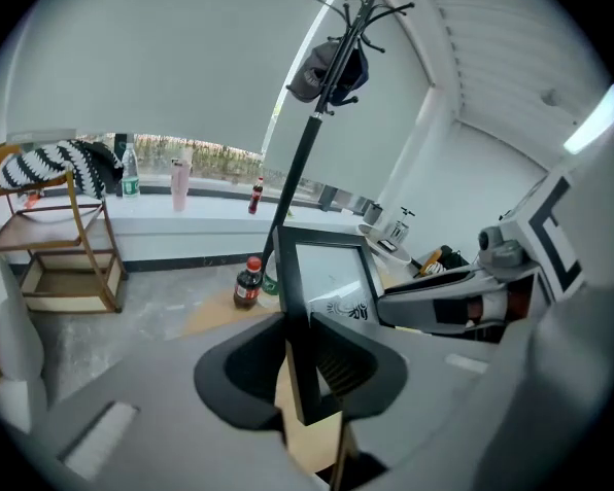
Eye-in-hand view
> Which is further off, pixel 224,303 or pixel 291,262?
Pixel 224,303 is further.
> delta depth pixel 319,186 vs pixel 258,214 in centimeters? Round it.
Approximately 56 cm.
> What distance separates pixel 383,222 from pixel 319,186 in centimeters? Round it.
Around 127 cm.
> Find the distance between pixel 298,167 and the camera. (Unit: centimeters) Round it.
The depth is 52 cm.
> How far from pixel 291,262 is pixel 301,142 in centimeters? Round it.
Roughly 52 cm in a straight line.
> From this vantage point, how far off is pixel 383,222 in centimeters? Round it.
Maybe 224 cm.
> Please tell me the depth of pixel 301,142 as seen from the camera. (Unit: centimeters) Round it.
48 cm, roughly.
